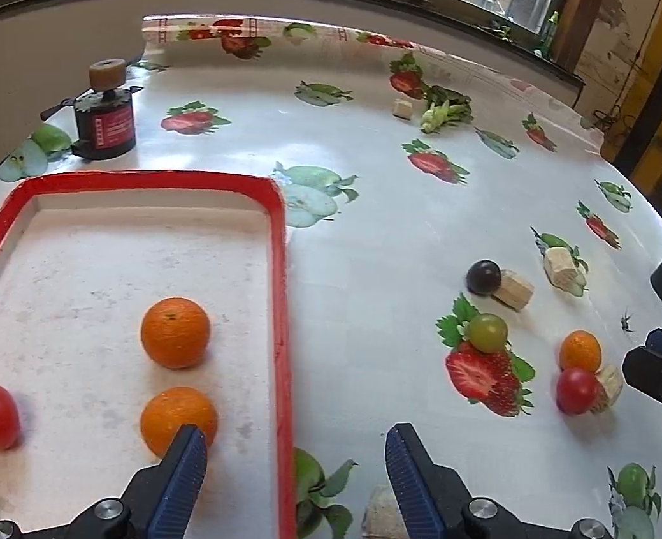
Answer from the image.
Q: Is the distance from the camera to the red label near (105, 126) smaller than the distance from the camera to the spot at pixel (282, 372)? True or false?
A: false
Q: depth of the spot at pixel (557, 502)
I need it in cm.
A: 17.9 cm
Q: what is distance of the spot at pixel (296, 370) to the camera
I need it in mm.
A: 206 mm
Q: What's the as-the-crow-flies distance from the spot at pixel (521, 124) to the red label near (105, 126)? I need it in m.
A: 0.663 m
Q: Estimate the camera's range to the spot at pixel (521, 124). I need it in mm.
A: 637 mm
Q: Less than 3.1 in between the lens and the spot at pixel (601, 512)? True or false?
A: false
